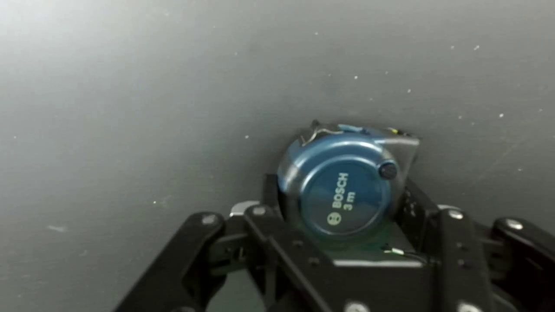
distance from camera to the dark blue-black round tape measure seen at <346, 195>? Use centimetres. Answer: It's 15.0 centimetres away.
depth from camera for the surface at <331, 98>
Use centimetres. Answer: The depth is 16.9 centimetres.
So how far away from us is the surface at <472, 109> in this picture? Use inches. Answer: Estimated at 6.7 inches.
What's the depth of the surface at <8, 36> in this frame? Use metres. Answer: Its depth is about 0.159 metres.
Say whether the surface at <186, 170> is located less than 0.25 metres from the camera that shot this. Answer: Yes.
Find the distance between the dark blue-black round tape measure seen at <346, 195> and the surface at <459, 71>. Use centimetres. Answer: About 8.9 centimetres, straight-line.
